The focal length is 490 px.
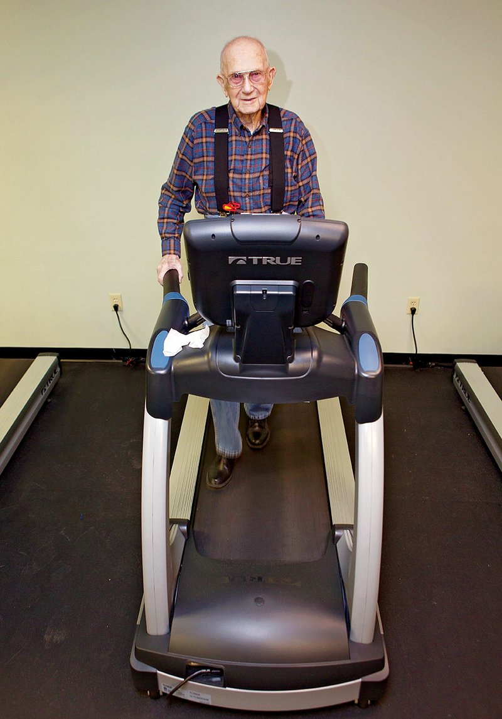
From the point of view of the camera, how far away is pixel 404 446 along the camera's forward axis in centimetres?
226

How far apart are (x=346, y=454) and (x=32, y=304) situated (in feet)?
6.29

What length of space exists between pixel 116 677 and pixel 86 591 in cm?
32

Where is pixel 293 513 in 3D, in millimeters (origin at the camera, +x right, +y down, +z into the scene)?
(160, 579, 1847)

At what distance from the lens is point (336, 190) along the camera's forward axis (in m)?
2.37

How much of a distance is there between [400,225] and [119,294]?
1527 millimetres

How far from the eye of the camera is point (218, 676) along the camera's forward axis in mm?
1339

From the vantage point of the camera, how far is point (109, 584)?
1.70 m

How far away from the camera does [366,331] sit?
48.6 inches

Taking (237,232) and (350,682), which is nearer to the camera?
(237,232)

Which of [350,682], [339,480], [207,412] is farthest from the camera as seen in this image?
[207,412]

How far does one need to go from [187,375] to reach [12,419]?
1463 millimetres

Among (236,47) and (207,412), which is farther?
(207,412)

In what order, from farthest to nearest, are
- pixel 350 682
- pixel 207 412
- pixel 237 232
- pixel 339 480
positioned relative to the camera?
1. pixel 207 412
2. pixel 339 480
3. pixel 350 682
4. pixel 237 232

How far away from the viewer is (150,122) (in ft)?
7.35

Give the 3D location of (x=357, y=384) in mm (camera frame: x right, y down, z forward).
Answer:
(255, 60, 1169)

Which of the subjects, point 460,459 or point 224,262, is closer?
point 224,262

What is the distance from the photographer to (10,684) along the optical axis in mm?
1429

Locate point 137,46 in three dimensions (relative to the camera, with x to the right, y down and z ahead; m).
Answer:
(-0.48, -1.33, 2.09)

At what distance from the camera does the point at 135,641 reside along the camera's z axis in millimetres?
1356

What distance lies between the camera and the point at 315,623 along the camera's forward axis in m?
1.35

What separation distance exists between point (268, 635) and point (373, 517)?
0.44 metres

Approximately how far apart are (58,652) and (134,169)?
2001 millimetres
